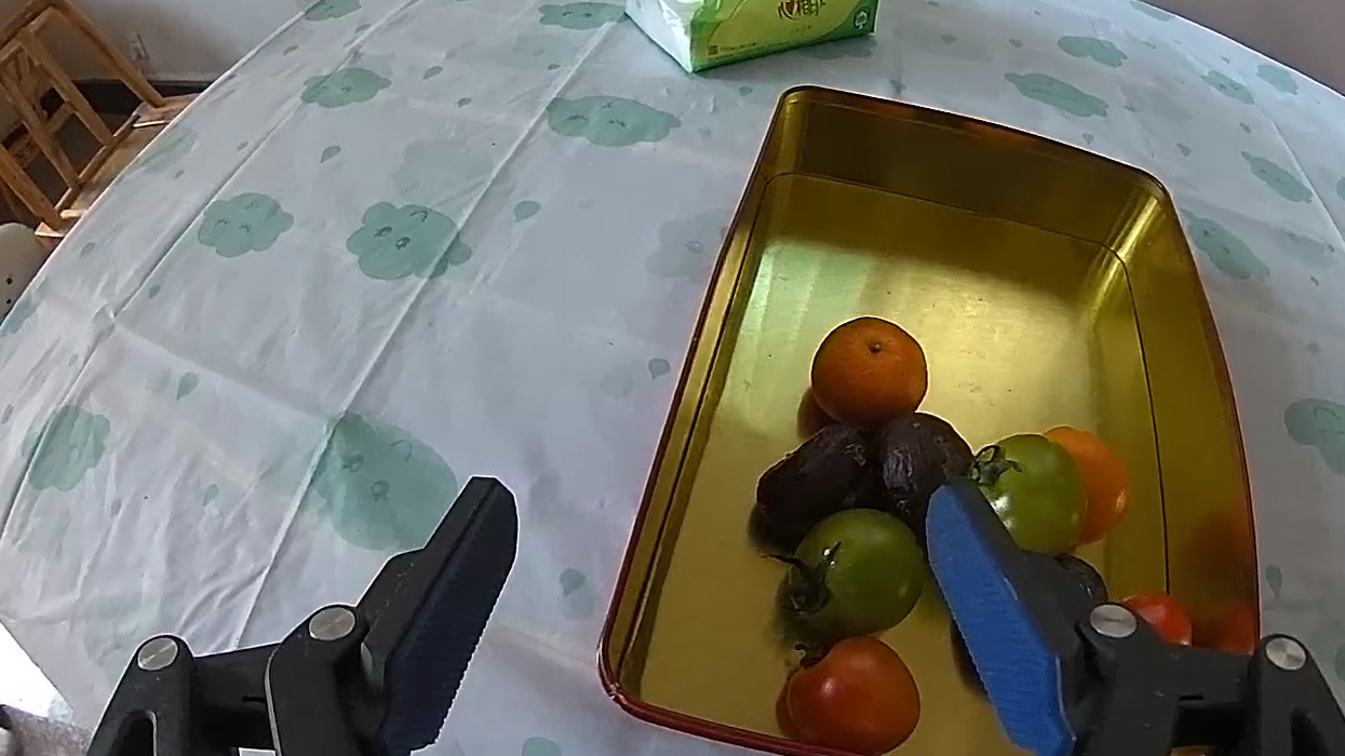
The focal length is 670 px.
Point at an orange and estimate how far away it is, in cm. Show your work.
Location: (866, 375)
Edge pixels: (811, 372), (926, 372)
Size in pixels = 926 − 811 = 115 px
Physical size ≈ 3.7 cm
Depth = focal length × physical size / size in pixels = 670 × 3.7 / 115 = 21.6 cm
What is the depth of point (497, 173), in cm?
29.8
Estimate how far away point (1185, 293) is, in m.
0.214
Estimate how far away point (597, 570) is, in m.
0.187
